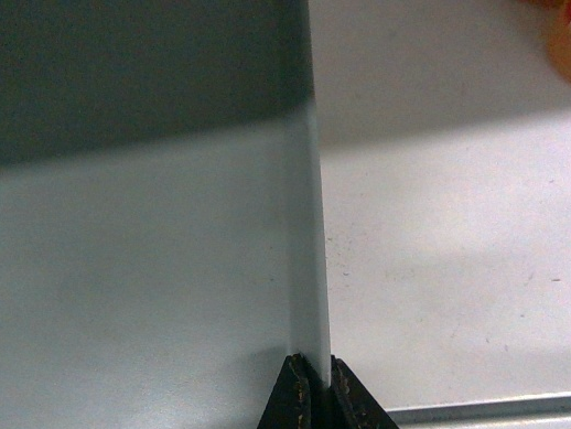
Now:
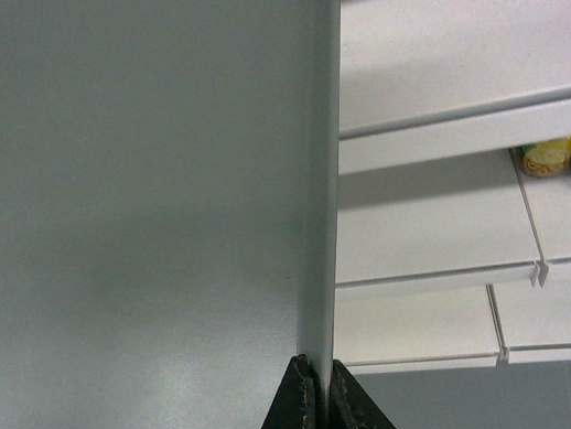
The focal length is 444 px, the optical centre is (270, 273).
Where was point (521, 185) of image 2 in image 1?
hidden
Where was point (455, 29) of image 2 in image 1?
[492, 180]
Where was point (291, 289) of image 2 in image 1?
moved
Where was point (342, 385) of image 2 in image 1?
on the gripper
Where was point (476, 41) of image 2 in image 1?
[527, 208]
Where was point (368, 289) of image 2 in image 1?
hidden
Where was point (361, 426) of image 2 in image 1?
on the gripper
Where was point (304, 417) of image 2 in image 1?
on the gripper
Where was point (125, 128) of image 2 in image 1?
out of view
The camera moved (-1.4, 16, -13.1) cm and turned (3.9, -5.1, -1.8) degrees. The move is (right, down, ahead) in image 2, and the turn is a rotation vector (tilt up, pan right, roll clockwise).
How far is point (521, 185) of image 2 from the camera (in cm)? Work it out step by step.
Match in image 1: hidden, so can't triangulate
Depth by eye: about 58.4 cm
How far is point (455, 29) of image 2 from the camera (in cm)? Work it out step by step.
Match in image 1: (492, 180)
Lens distortion: small
Without the rotation = (492, 180) rotated by (-3.9, 5.1, 1.8) degrees = (543, 215)
Disparity in y = 215 - 29 = 186 px
Pixels from centre = 215 - 273 = -58 px
Depth = (focal length * move down - pixels from centre * move ahead) / disparity = (444 * 16 - (-58) * (-13.1)) / 186 = (7104 - 759.8) / 186 = 6344.2 / 186 = 34.1 cm
